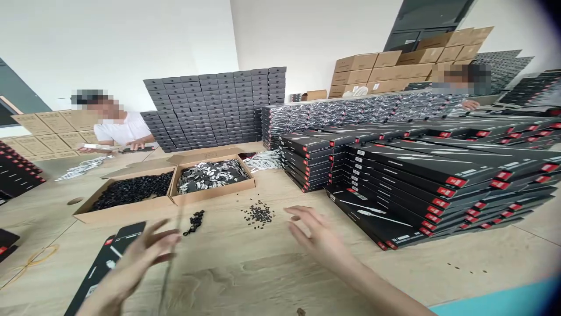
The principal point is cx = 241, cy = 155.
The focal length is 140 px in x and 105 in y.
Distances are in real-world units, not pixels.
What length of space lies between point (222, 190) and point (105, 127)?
133.2 cm

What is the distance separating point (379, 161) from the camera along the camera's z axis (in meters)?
0.34

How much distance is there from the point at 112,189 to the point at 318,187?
84.9cm

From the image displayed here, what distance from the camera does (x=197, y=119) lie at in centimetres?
90.5

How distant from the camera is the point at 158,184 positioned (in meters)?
0.64

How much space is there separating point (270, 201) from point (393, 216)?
12.34 inches

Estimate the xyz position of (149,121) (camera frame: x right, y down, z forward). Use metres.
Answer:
(-0.572, -0.281, 0.867)

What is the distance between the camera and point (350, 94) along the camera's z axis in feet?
6.90

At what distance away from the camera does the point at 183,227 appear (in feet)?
1.35

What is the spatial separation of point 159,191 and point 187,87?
74.0cm

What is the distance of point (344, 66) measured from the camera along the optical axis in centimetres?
220.0

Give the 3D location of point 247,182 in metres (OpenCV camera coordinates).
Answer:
(0.024, 0.142, 0.557)

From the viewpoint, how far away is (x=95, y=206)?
0.51 metres

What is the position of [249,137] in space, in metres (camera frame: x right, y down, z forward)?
(0.058, -0.176, 1.041)

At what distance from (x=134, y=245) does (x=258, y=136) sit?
942 mm

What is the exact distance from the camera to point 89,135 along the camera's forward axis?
2.47 meters

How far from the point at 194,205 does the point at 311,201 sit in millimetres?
406

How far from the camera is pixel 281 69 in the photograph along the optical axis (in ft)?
2.52
